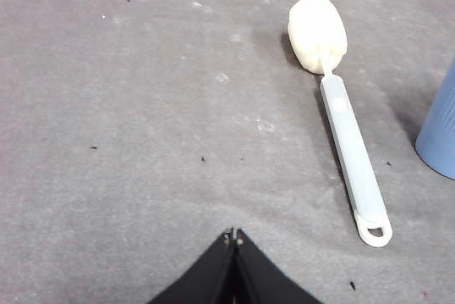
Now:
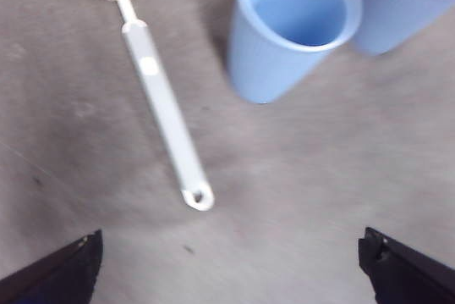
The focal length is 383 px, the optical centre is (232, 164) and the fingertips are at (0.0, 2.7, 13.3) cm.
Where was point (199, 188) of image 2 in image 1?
[377, 220]
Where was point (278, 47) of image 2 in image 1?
out of view
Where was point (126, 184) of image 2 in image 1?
[290, 192]
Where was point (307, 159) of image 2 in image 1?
out of view
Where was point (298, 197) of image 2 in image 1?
out of view
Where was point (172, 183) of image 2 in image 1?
[343, 210]
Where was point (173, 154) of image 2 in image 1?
[352, 179]
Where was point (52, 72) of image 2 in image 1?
[245, 96]
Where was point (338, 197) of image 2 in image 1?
out of view
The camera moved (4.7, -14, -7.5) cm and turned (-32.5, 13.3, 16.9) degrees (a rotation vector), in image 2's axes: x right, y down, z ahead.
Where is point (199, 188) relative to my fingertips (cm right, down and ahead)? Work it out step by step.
In image 1: (377, 220)
Lens distortion: small
Corrected for the turn = (377, 220) rotated by (32.5, -13.3, -16.9) degrees = (268, -38)
Shift in y = -38 - 188 = -226 px
Pixels from centre = -38 - 164 = -202 px
Depth = (focal length * move down - pixels from centre * move ahead) / shift = (383 * (-14) - (-202) * (-7.5)) / (-226) = (-5362 - 1515) / (-226) = -6877 / (-226) = 30.4 cm
Right of the camera = (x - centre x) * depth / focal length = (199 - 232) * 30.4 / 383 = -2.6 cm
Down from the camera = (y - centre y) * depth / focal length = (188 - 164) * 30.4 / 383 = 1.9 cm
Offset = (right, down, depth) - fingertips = (-2.6, 1.9, 30.4) - (0.0, 2.7, 13.3) = (-2.6, -0.8, 17.1) cm
If I closed now, would that point be between the fingertips? no
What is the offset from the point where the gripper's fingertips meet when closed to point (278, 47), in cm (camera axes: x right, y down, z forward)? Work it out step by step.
In image 1: out of view, so can't triangulate
Estimated depth ≈ 24.8 cm
Right of the camera = (x - centre x) * depth / focal length = (278 - 232) * 24.8 / 383 = 3.0 cm
Down from the camera = (y - centre y) * depth / focal length = (47 - 164) * 24.8 / 383 = -7.6 cm
Offset = (right, down, depth) - fingertips = (3.0, -7.6, 24.8) - (0.0, 2.7, 13.3) = (3.0, -10.3, 11.5) cm
If I closed now, would that point be between the fingertips? no
